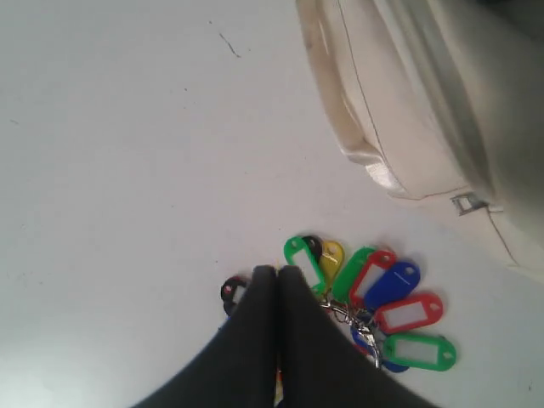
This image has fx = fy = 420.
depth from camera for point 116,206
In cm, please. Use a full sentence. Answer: Relative to the camera, point 116,206 sits at a depth of 40 cm.
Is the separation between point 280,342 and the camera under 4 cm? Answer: no
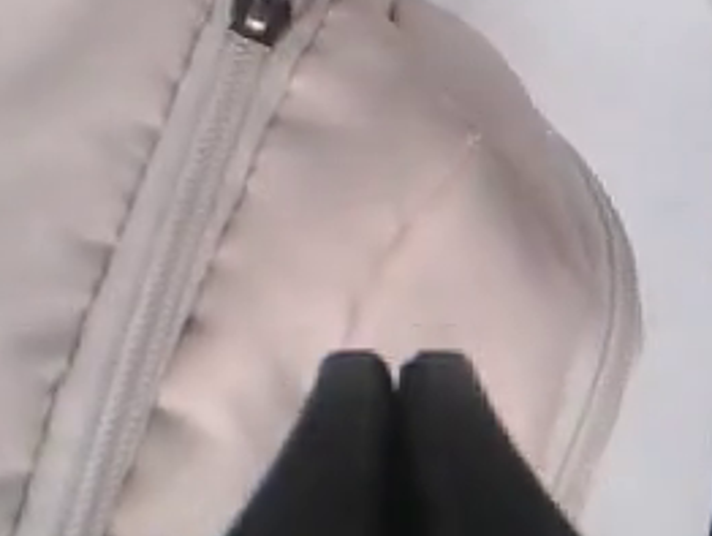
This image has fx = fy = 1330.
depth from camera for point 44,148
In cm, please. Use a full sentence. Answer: Relative to the camera, point 44,148 sits at a depth of 29 cm.
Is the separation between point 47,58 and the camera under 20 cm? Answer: no
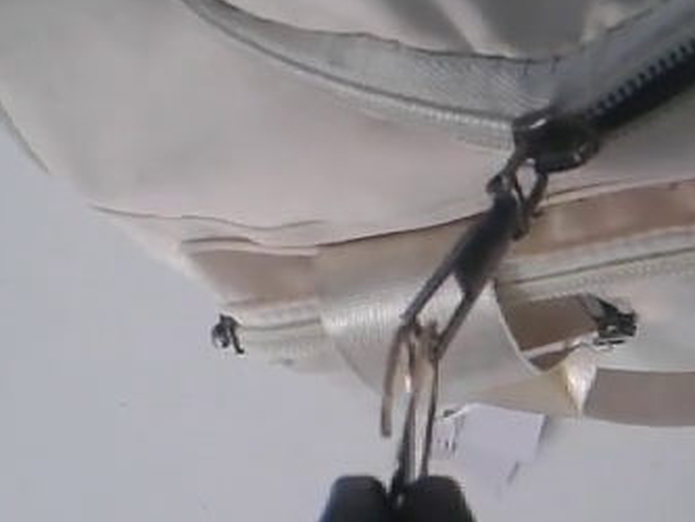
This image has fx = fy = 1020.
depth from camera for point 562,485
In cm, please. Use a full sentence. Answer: Relative to the camera, point 562,485 sits at a depth of 35 cm.
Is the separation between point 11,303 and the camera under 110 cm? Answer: yes
